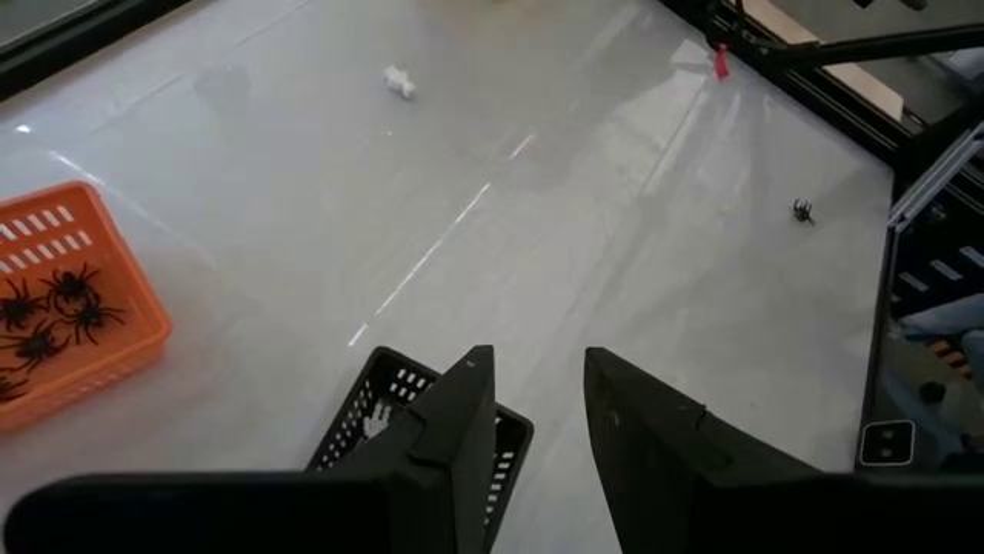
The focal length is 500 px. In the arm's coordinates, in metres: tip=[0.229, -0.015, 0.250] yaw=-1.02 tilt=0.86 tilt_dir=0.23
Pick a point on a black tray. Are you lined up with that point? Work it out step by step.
Black tray: pixel (394, 377)
Where the gripper would land, going straight down: (383, 473)
Gap right in the image ≈ -0.003 m
Gap up in the image ≈ 0.056 m
Image right, in the arm's axes = (cos(yaw), sin(yaw)) = (cos(-1.02), sin(-1.02)) = (0.523, -0.852)
Image up, in the arm's axes = (-sin(yaw), cos(yaw)) = (0.852, 0.523)
Move = gap right * image right + gap up * image up = -0.003 * (0.523, -0.852) + 0.056 * (0.852, 0.523) = (0.046, 0.032) m
New position = tip + move = (0.229, -0.015) + (0.046, 0.032) = (0.275, 0.017) m
Length of the move = sqrt(0.046^2 + 0.032^2) = 0.056 m
Lined up (within 0.02 m)? 0.056 >= 0.02, so no
